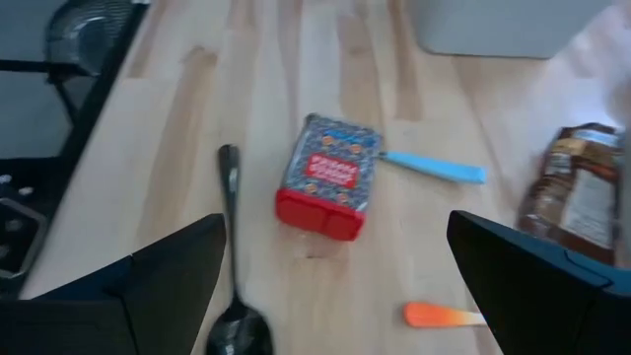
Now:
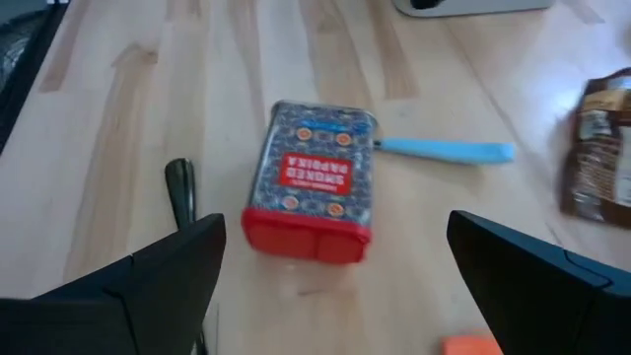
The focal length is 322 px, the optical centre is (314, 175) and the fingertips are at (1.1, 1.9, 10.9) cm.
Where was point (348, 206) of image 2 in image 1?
[351, 197]
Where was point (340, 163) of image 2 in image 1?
[352, 165]
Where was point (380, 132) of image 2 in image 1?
[385, 145]
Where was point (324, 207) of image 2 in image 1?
[335, 195]
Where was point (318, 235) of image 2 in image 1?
[328, 215]
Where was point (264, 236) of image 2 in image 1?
[289, 209]
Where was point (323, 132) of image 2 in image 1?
[342, 141]
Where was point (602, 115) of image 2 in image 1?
[566, 157]
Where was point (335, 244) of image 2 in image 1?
[338, 223]
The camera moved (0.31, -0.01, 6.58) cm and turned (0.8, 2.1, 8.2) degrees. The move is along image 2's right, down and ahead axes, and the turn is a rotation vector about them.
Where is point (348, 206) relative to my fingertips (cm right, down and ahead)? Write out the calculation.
Match in image 1: (351, 197)
Lens distortion: small, but the shift is too small to rely on once the turn is undone
Depth ~ 15.9 cm
Right of the camera = (x - centre x) * depth / focal length = (348 - 314) * 15.9 / 322 = 1.7 cm
Down from the camera = (y - centre y) * depth / focal length = (206 - 175) * 15.9 / 322 = 1.5 cm
From the fingertips = (right, down, depth) - fingertips = (1.7, 1.5, 15.9) - (1.1, 1.9, 10.9) = (0.6, -0.4, 5.0) cm
Would closing now pinch that exact spot? no
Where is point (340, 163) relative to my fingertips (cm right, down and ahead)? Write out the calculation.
Match in image 1: (352, 165)
Lens distortion: small
Without the rotation = (352, 165) rotated by (-0.8, -2.1, -8.2) degrees = (339, 165)
Parallax in y = 165 - 163 = 2 px, too small to triangulate
Depth ~ 17.4 cm
Right of the camera = (x - centre x) * depth / focal length = (340 - 314) * 17.4 / 322 = 1.4 cm
Down from the camera = (y - centre y) * depth / focal length = (163 - 175) * 17.4 / 322 = -0.6 cm
From the fingertips = (right, down, depth) - fingertips = (1.4, -0.6, 17.4) - (1.1, 1.9, 10.9) = (0.3, -2.5, 6.5) cm
Would closing now pinch that exact spot? no
